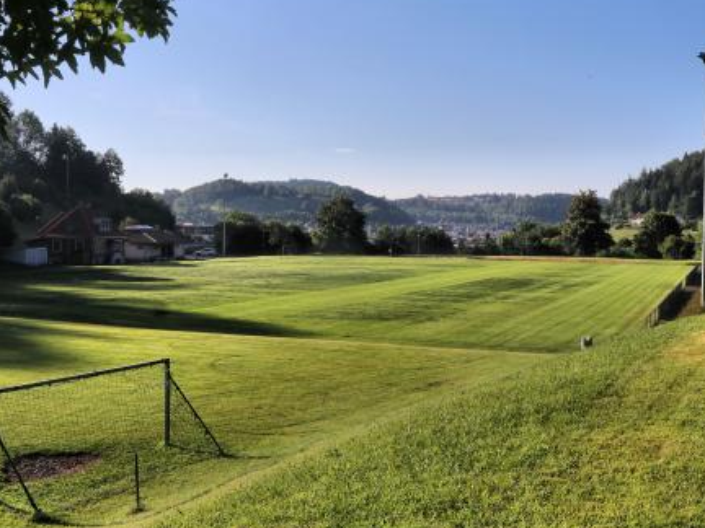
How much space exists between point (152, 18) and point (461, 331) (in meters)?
30.9

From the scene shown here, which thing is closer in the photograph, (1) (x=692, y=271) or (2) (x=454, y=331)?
(2) (x=454, y=331)

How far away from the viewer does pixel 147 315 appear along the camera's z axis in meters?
40.5

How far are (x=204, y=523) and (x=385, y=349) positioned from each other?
806 inches

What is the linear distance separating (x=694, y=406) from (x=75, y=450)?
37.0 feet

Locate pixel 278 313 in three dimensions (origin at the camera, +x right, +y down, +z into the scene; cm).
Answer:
(-450, 302, 4242)

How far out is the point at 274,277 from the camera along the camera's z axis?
71.0 metres

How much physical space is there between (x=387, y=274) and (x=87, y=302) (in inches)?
1480

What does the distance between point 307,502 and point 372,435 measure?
402 cm

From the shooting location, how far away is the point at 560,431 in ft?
33.0

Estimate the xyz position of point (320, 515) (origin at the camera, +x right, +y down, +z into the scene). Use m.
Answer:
(-0.34, 2.70, 7.49)

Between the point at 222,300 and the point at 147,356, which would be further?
the point at 222,300

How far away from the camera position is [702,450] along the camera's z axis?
333 inches

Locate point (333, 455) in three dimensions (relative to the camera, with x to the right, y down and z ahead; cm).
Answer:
(-29, 296, 1081)

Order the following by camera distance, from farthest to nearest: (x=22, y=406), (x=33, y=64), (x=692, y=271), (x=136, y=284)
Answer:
1. (x=692, y=271)
2. (x=136, y=284)
3. (x=22, y=406)
4. (x=33, y=64)

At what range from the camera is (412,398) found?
19.3 meters

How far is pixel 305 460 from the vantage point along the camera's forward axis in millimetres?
11030

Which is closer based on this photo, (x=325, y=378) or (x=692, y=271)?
(x=325, y=378)

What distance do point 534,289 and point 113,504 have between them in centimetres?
5222

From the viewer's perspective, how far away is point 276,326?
3737cm

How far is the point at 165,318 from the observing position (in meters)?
39.5

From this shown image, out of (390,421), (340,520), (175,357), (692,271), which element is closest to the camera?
(340,520)

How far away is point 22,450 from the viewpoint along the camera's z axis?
13714 mm
